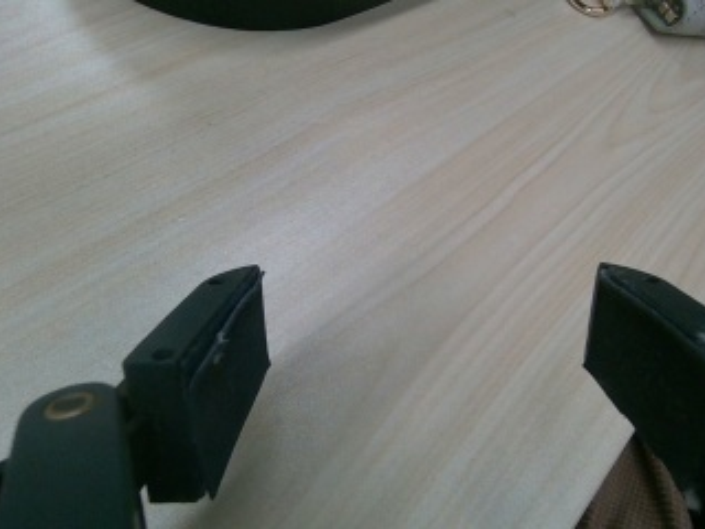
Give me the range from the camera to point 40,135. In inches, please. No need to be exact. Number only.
6

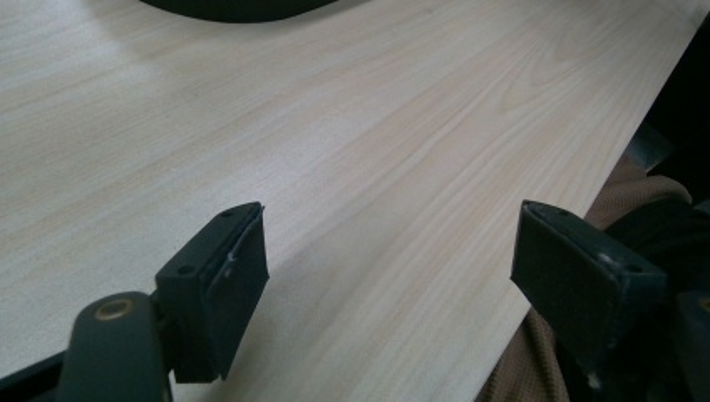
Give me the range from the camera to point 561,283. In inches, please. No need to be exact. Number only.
3

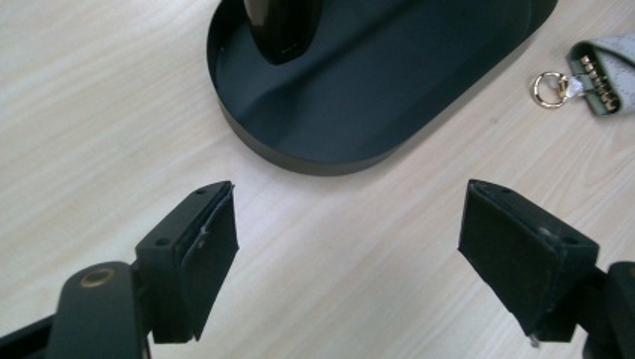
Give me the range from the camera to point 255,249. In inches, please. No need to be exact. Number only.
8

